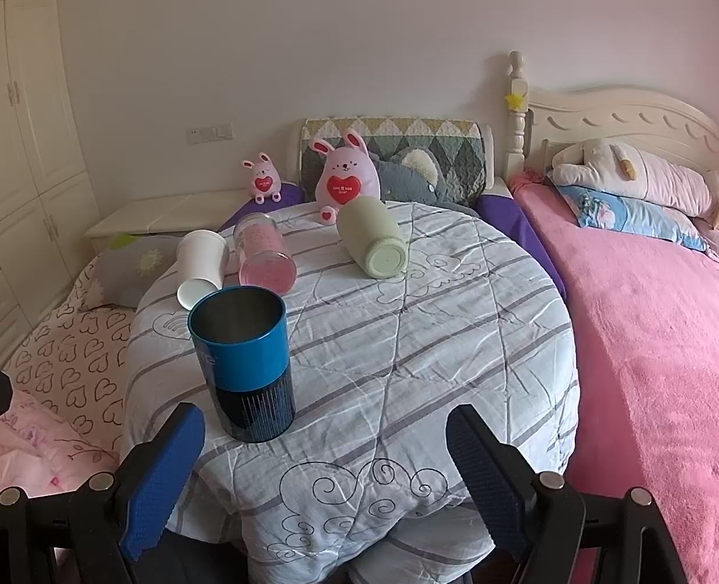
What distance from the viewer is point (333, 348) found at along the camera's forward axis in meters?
0.349

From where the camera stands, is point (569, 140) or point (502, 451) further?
point (569, 140)

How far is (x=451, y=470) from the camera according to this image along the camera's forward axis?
24.1 cm

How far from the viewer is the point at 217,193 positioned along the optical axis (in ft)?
5.297

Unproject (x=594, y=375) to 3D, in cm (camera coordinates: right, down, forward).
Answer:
(45.0, 14.8, 55.9)

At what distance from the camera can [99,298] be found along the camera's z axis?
115.4cm

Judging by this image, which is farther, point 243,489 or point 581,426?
point 581,426

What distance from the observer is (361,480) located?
9.44 inches

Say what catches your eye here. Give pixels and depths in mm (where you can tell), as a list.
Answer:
- pink bed [678,351]
- blue cup [243,361]: 209 mm
- round table [446,334]: 358 mm

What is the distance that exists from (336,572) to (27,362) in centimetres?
135.2

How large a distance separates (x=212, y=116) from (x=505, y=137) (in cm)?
127.7

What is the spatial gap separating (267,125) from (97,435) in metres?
1.352

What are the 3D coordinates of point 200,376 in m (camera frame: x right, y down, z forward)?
(-0.153, 0.081, 0.317)

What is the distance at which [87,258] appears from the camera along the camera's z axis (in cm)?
173.3

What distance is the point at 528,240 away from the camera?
85.7 cm

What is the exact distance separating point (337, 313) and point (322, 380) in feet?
0.325

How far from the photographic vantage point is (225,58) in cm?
124.3

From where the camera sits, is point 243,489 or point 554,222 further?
point 554,222
